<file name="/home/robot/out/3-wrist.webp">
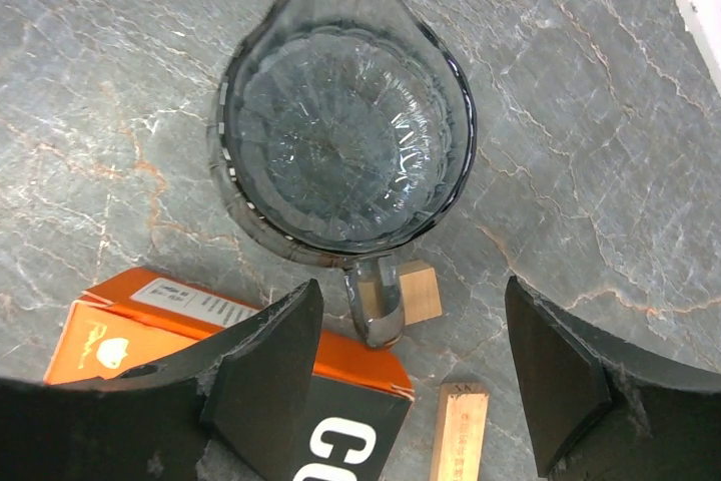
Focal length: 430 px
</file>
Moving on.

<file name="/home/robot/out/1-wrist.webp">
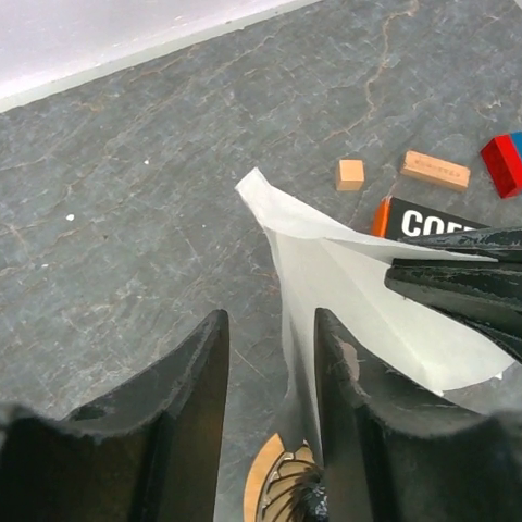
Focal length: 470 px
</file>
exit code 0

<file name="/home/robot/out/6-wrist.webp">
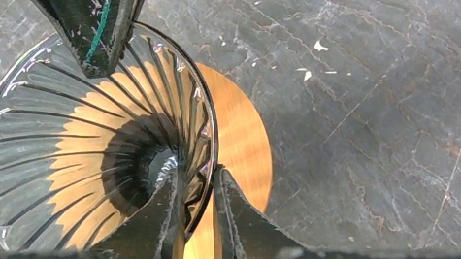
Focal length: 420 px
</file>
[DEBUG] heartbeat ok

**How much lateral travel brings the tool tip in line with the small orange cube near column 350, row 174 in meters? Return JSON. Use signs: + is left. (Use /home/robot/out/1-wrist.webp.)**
{"left_m": -0.083}

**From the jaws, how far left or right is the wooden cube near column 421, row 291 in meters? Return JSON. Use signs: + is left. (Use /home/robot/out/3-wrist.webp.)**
{"left_m": -0.003}

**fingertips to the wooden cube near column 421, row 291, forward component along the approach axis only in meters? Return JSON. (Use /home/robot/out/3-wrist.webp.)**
{"estimate_m": 0.034}

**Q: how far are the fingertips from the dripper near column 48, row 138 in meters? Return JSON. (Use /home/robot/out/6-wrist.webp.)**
{"estimate_m": 0.087}

